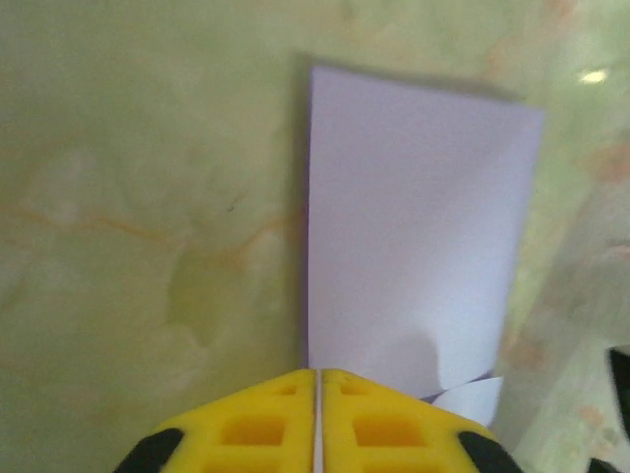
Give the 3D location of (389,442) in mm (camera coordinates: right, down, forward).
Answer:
(13, 37, 72)

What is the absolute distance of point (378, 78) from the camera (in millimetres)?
103

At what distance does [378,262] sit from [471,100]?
6.2cm

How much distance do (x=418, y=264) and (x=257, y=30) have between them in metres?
0.08

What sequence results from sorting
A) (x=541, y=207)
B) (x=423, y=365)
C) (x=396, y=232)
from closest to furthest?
1. (x=396, y=232)
2. (x=423, y=365)
3. (x=541, y=207)

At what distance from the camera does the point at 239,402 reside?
74 millimetres

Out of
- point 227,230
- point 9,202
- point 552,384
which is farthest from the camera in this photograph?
point 552,384

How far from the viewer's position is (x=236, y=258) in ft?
0.28

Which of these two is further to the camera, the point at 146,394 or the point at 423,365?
the point at 423,365

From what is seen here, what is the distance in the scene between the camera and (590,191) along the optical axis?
21.3cm

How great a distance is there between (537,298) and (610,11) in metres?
0.14

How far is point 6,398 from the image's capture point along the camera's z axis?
0.06 meters

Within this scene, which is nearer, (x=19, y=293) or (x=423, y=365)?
(x=19, y=293)

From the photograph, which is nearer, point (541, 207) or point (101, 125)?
point (101, 125)

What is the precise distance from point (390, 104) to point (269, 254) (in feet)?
0.17

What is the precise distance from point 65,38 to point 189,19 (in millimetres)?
21

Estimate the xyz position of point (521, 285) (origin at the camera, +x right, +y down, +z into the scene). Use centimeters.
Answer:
(9.1, 2.1, 17.8)

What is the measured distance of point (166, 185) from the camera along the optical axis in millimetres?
74

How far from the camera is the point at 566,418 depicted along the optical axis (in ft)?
0.83

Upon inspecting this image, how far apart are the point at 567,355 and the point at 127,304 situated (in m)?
0.25

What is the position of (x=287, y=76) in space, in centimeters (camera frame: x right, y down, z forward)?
(-0.6, -3.4, 8.7)

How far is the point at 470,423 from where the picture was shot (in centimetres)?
6.7

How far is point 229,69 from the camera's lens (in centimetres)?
7.8
